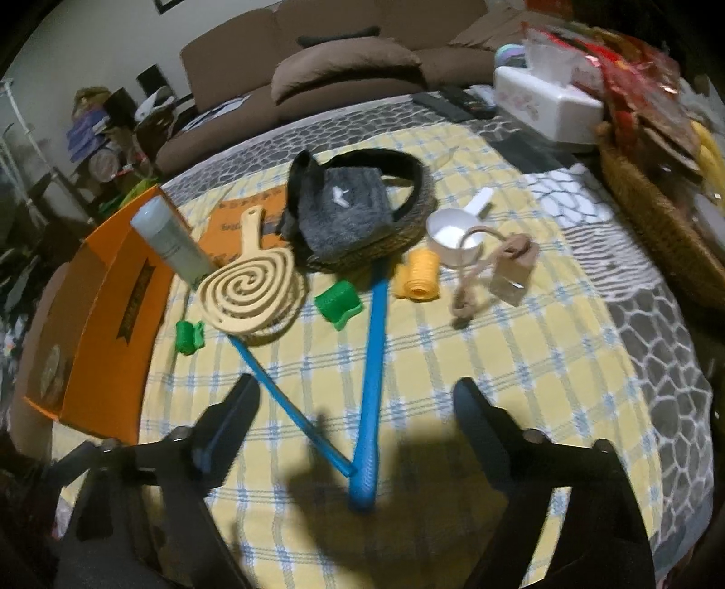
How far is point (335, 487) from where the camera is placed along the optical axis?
0.474ft

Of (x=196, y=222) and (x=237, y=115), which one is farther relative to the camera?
(x=237, y=115)

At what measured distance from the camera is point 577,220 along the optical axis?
0.684ft

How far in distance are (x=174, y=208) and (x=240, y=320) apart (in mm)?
232

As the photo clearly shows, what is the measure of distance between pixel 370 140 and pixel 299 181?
0.700 ft

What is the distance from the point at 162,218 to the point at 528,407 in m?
0.299

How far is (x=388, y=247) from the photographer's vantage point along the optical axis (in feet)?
0.713

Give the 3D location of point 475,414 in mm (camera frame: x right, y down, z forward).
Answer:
(41, 39, 84)

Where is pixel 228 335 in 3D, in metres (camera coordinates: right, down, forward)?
(-0.111, 0.030, 0.225)

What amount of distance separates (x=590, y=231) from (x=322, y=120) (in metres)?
0.497

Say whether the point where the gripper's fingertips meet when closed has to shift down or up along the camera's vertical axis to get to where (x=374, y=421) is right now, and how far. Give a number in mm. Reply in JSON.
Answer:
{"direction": "down", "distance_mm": 37}

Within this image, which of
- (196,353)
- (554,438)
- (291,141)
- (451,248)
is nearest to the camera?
(554,438)

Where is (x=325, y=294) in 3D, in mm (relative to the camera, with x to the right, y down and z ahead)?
(-22, -5, 203)

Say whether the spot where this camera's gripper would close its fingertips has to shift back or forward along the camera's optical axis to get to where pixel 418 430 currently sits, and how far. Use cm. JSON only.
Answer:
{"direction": "forward", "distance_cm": 2.5}

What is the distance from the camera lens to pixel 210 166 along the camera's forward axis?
0.492m

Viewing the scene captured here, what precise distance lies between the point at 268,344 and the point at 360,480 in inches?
4.94

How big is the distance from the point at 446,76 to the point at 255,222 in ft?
3.177

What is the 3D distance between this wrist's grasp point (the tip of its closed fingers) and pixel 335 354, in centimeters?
6.9

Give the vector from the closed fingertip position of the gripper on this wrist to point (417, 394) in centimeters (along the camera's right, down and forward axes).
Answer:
(3.8, 2.3, 3.8)

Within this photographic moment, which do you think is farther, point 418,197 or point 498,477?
point 418,197

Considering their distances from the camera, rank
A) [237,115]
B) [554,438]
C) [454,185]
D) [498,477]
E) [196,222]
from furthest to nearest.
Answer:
[237,115] → [196,222] → [454,185] → [554,438] → [498,477]

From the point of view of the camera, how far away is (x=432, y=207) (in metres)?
0.255

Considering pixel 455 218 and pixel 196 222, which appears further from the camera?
pixel 196 222

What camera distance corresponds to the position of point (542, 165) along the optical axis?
0.852 ft

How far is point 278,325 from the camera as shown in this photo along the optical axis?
0.725ft

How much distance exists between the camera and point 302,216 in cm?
19.0

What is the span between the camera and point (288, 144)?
437 mm
